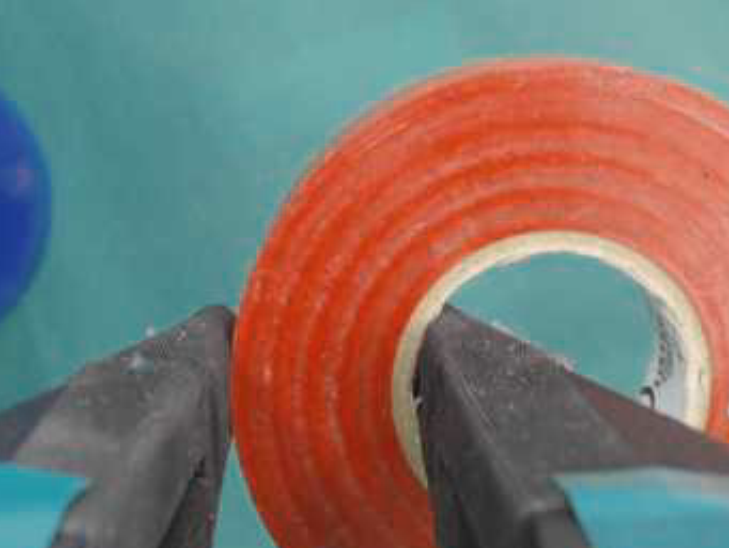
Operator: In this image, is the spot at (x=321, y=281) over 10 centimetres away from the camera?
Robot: yes
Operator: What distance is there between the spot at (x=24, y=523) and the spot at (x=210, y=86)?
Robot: Somewhere around 24.9 centimetres.
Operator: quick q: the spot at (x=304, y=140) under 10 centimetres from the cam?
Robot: no
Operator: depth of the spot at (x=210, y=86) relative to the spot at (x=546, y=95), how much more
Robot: Around 18.8 centimetres deeper.
